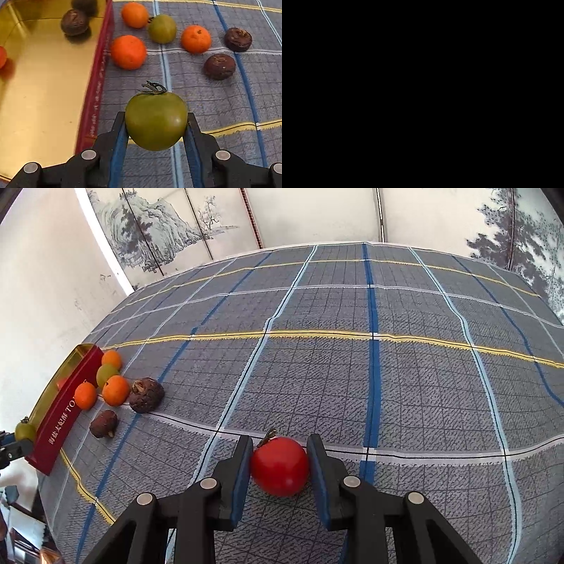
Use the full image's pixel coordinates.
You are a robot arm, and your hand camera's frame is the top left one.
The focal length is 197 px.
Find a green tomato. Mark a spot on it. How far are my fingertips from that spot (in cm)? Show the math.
Where the fingertips would meet: pixel (153, 117), depth ≈ 13.1 cm
Green tomato: pixel (156, 121), depth ≈ 9.7 cm
Forward = object depth - fingertip depth = 9.7 - 13.1 = -3.4 cm
Right of the fingertips ≈ 0.1 cm
Down from the fingertips ≈ -0.7 cm
Distance = √(forward² + right² + down²) = √((-3.4)² + 0.1² + (-0.7)²) = 3.5 cm
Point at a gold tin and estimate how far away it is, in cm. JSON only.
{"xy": [26, 105], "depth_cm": 18.7}
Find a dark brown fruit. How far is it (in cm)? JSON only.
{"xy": [74, 23], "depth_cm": 23.6}
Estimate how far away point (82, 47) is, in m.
0.24
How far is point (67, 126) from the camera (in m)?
0.18
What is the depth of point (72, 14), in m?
0.24
